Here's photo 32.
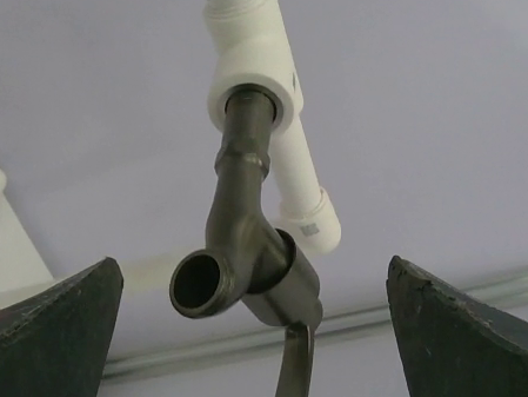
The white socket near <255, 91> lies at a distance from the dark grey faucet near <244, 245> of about 3.0 in.
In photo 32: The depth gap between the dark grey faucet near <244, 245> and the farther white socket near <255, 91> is 1.8 in.
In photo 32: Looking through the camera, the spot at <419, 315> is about 4.7 in away.
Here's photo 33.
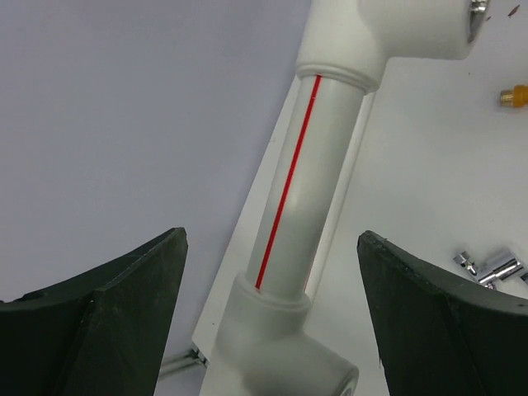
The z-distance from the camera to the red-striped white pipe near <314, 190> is 5.2 in.
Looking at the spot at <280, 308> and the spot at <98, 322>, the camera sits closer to the spot at <98, 322>.
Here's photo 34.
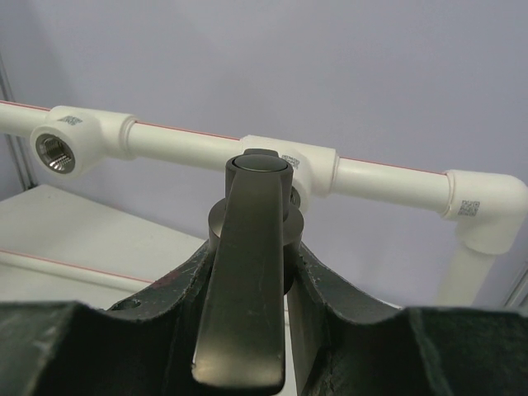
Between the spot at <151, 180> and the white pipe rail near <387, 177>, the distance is 25.8 in.
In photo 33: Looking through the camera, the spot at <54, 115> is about 15.6 in away.
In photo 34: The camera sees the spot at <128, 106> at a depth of 27.5 in.
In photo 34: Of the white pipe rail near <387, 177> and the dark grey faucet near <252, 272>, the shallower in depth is the dark grey faucet.
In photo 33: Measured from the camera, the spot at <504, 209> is 15.5 in away.
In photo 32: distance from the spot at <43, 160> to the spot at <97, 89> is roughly 4.7 in
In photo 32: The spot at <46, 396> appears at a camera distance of 3.8 in.
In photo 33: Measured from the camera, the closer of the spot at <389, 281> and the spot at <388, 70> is the spot at <389, 281>.
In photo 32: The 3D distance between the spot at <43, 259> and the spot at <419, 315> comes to 24.0 in.
